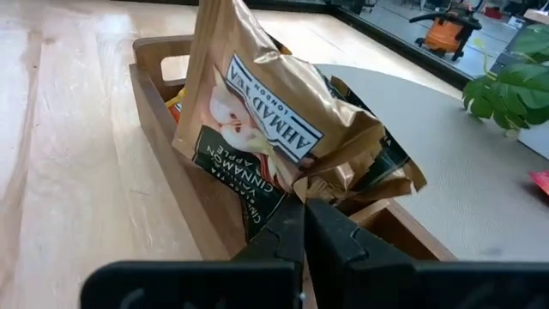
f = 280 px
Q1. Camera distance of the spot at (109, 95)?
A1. 231 millimeters.

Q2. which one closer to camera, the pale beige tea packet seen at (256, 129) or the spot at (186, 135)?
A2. The pale beige tea packet seen at (256, 129).

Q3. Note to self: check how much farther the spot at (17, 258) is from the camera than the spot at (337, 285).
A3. 59 millimeters.

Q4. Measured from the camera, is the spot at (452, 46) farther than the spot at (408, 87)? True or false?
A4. True.

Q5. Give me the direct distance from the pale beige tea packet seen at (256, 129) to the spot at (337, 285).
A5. 66 millimeters.

